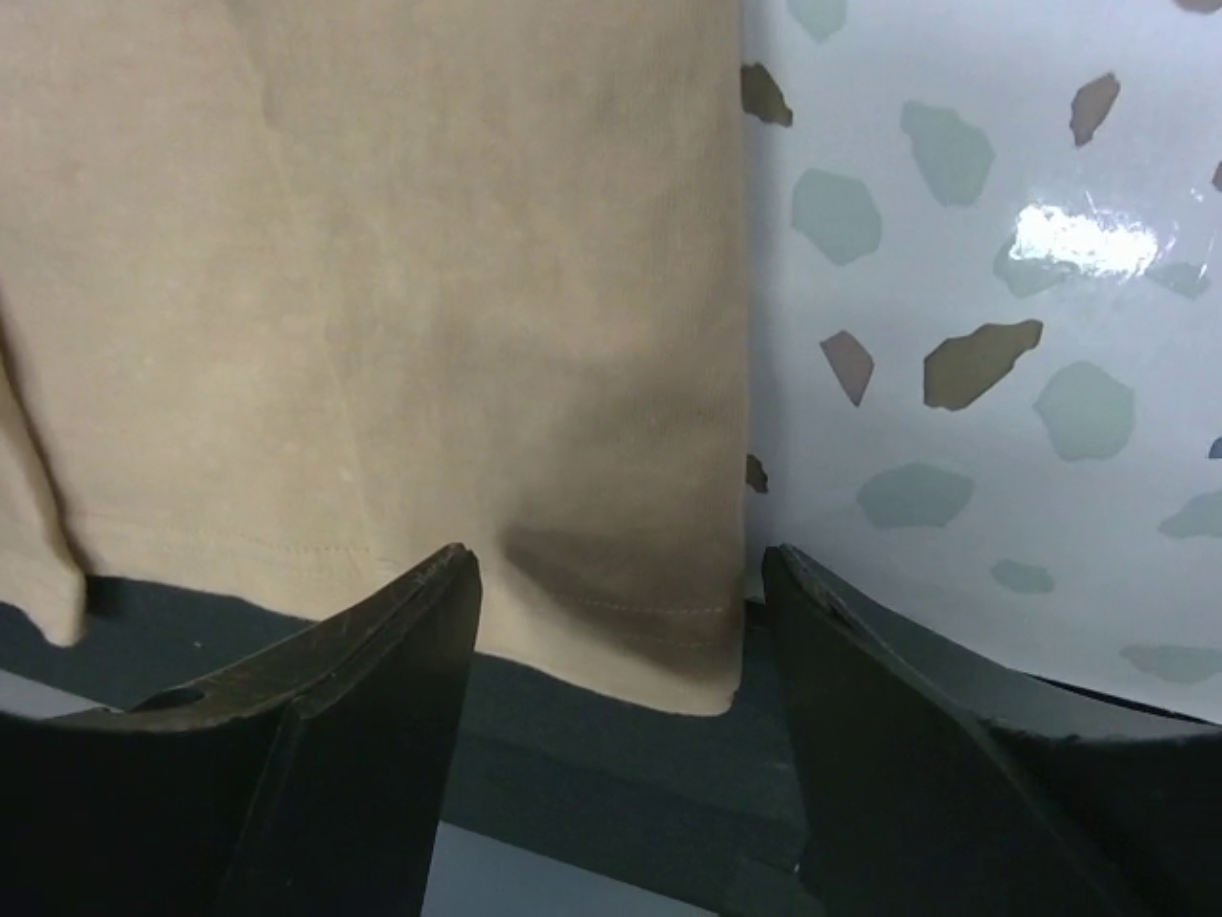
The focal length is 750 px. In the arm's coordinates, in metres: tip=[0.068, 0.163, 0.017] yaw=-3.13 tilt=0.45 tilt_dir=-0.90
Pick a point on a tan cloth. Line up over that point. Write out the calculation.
Tan cloth: pixel (371, 277)
Where the gripper would land: (625, 549)
Offset right in the image ≈ -0.051 m
Offset up in the image ≈ 0.051 m
Image right, in the arm's axes = (cos(yaw), sin(yaw)) = (cos(-3.13), sin(-3.13)) = (-1.000, -0.012)
Image up, in the arm's axes = (-sin(yaw), cos(yaw)) = (0.012, -1.000)
Move = offset right × image right + offset up × image up = -0.051 × (-1.000, -0.012) + 0.051 × (0.012, -1.000) = (0.052, -0.050) m
New position = tip + move = (0.068, 0.163) + (0.052, -0.050) = (0.120, 0.113) m
Distance to move = √(0.052² + (-0.050)²) = 0.072 m
Lined up before moving (within 0.02 m)? 0.072 ≥ 0.02, so no
